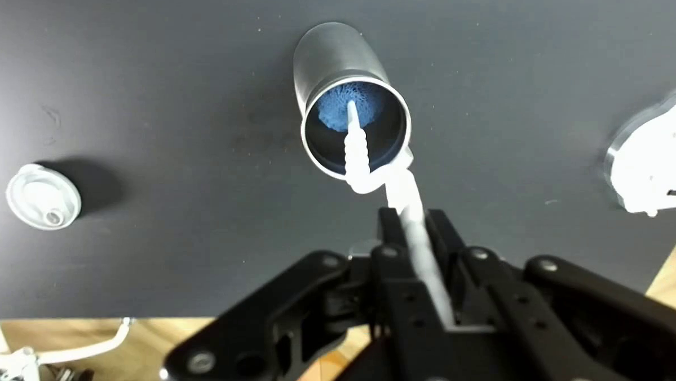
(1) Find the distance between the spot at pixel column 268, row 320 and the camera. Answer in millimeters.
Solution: 95 mm
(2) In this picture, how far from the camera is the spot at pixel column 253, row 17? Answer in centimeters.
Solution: 48.6 cm
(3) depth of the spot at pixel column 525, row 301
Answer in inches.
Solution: 3.8 in
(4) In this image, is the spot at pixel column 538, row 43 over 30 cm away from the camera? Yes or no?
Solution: yes
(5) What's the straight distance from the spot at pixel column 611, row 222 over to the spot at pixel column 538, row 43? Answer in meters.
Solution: 0.359 m
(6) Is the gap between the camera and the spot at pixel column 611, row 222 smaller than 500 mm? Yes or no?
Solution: no
